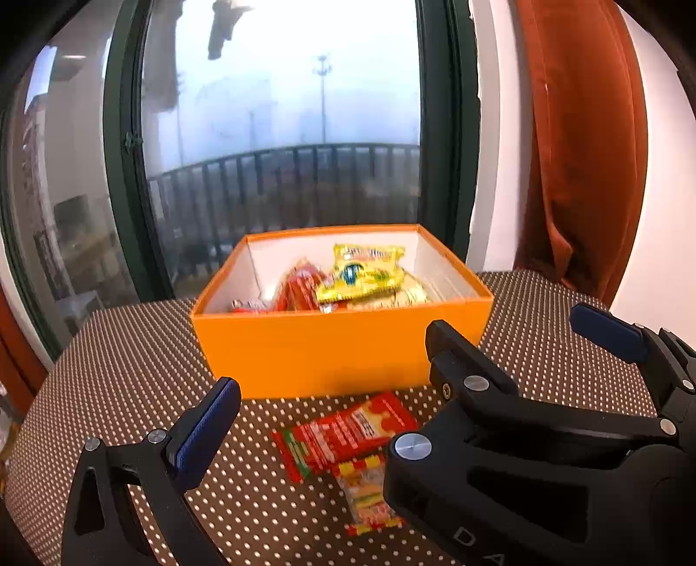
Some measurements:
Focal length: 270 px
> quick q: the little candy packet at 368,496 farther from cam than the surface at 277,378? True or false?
false
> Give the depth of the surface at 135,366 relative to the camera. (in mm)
305 mm
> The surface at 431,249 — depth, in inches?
15.3 in
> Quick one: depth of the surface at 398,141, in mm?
550 mm
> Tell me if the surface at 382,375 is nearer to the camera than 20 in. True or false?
true
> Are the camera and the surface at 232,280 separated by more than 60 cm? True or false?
false
